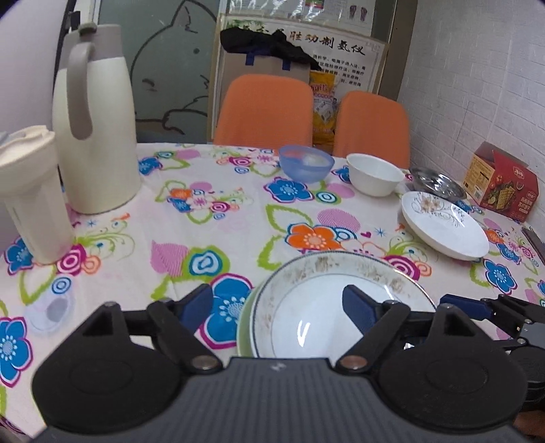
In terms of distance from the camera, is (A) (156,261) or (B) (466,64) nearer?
(A) (156,261)

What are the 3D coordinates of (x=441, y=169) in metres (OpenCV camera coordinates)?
(0.734, -0.262, 0.975)

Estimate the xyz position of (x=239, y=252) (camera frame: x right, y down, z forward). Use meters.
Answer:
(-0.047, 0.029, 0.283)

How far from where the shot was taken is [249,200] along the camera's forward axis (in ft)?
1.229

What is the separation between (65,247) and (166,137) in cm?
141.8

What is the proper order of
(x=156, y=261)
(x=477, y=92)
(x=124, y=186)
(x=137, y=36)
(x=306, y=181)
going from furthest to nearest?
(x=137, y=36) → (x=477, y=92) → (x=306, y=181) → (x=124, y=186) → (x=156, y=261)

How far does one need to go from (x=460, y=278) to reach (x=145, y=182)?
20.22 inches

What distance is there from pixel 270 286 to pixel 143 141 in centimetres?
161.0

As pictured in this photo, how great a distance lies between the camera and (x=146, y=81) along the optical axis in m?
1.190

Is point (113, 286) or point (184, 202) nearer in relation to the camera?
point (113, 286)

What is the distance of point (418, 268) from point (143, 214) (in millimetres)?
379

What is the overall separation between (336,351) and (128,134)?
1.198 feet

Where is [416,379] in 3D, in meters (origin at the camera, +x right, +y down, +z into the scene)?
(0.033, 0.037, 0.047)

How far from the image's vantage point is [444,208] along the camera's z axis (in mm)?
424

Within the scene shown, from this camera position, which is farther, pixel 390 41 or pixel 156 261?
pixel 390 41

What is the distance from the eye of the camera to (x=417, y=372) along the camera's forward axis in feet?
0.164

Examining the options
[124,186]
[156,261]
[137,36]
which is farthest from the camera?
[137,36]

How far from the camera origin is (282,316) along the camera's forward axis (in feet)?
0.697

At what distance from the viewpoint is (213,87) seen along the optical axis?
1.218 meters

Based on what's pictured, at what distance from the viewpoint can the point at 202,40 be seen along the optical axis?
109.5 centimetres

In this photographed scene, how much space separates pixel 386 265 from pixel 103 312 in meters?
0.245

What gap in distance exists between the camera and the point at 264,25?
3.431 feet

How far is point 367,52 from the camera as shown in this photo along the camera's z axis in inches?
44.99
